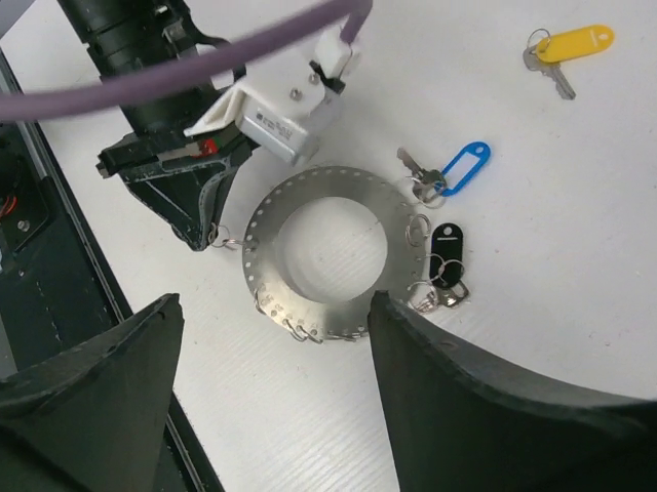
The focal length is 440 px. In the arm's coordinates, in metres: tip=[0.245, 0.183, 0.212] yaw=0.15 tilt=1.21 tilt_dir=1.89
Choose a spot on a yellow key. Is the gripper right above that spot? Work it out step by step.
Yellow key: at (584, 41)
Going straight down, the gripper lands at: (388, 345)
Gap right in the picture: about 0.157 m
Gap up in the picture: about 0.208 m
Picture right, in the arm's axes = (cos(yaw), sin(yaw)) = (cos(0.15), sin(0.15)) = (0.989, 0.149)
Picture up, in the arm's axes = (-sin(yaw), cos(yaw)) = (-0.149, 0.989)
Move = gap right * picture right + gap up * picture up = 0.157 * (0.989, 0.149) + 0.208 * (-0.149, 0.989) = (0.124, 0.229) m
Target = tip + move = (0.245, 0.183) + (0.124, 0.229) = (0.369, 0.412) m
Distance to move = sqrt(0.124^2 + 0.229^2) = 0.260 m
Lined up (within 0.02 m)? 0.260 >= 0.02, so no
